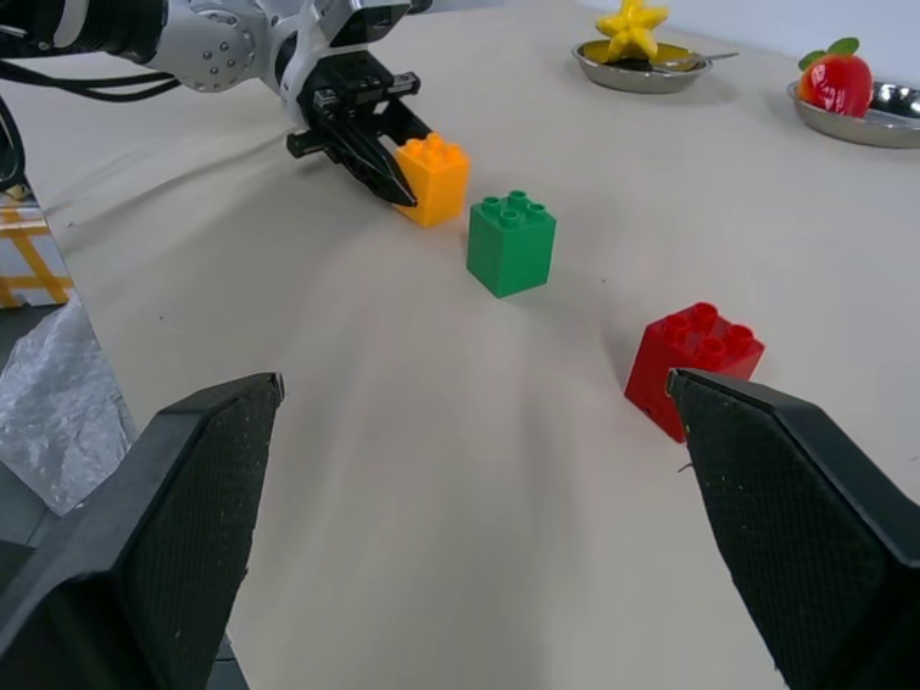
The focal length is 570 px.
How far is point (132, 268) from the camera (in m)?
0.31
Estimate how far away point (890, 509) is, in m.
0.06
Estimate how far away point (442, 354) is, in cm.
26.3
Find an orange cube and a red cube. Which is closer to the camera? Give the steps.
Orange cube: at (433, 164), depth ≈ 32.5 cm
Red cube: at (692, 338), depth ≈ 21.8 cm
Compare the depths: 21.8 < 32.5
Closer: red cube
